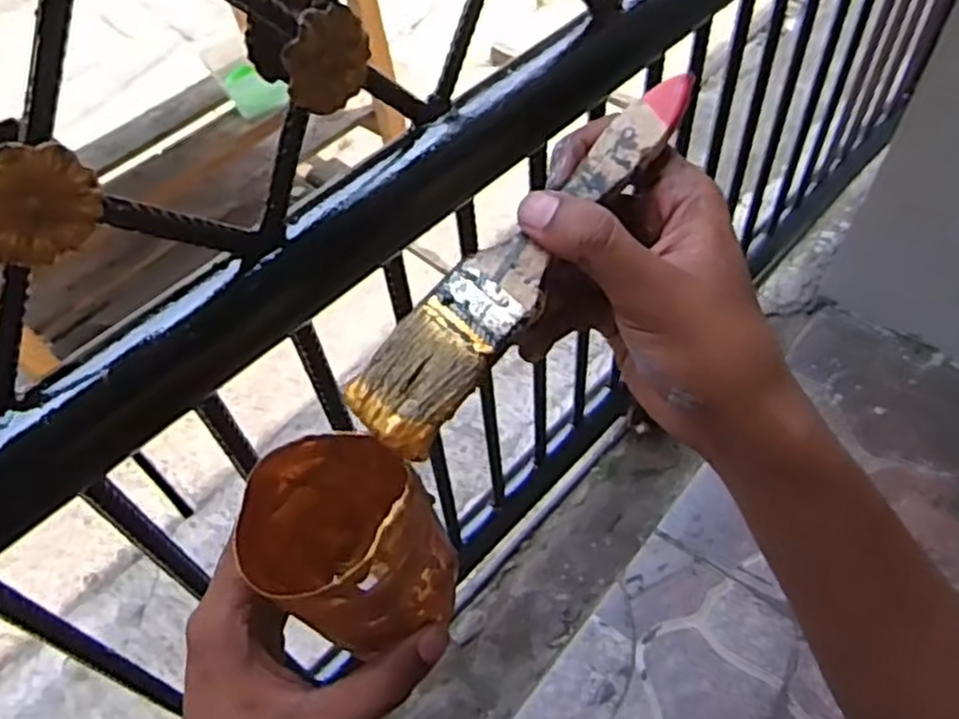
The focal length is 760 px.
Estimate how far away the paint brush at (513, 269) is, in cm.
27.5
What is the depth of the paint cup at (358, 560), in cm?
30.6
